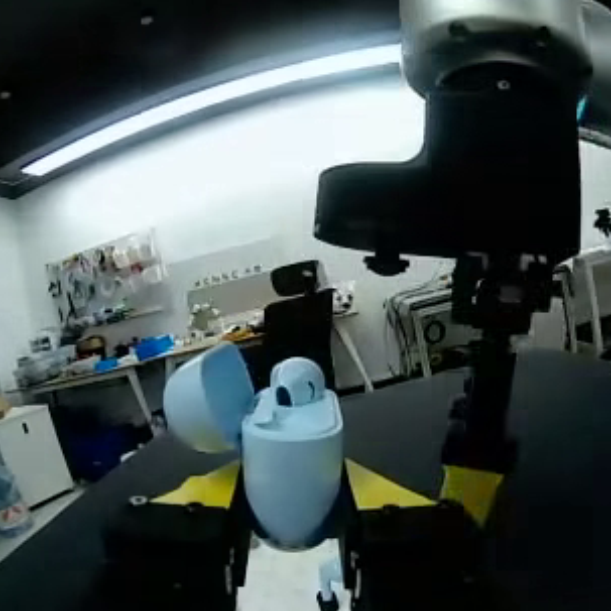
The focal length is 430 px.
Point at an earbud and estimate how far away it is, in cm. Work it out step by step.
Pixel: (295, 380)
Edge pixels: (271, 390), (320, 373)
Size in pixels = sqrt((320 - 271)^2 + (390 - 373)^2) = 52 px
Physical size ≈ 1.4 cm
Depth = focal length * physical size / size in pixels = 430 * 1.4 / 52 = 11.6 cm
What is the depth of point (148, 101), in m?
2.767
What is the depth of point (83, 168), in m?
3.341
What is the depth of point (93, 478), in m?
2.501
